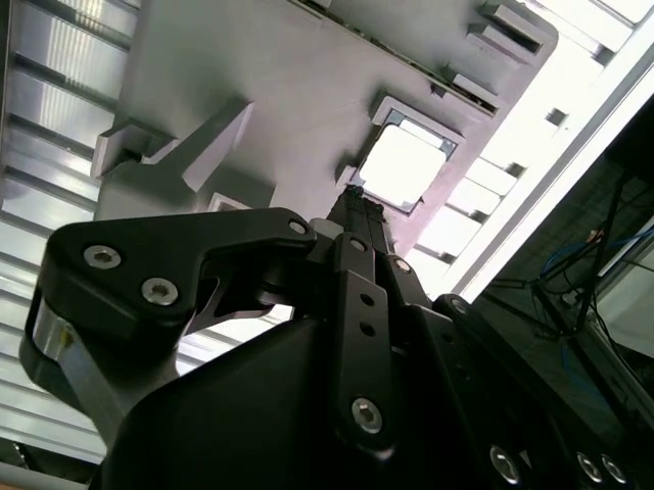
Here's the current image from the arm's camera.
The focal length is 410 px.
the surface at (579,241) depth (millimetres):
1225
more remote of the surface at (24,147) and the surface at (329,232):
surface at (24,147)
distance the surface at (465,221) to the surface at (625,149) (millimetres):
1062
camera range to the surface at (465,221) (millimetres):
293
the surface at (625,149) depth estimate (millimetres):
1061
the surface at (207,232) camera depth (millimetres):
94
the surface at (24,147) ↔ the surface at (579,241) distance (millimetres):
1369
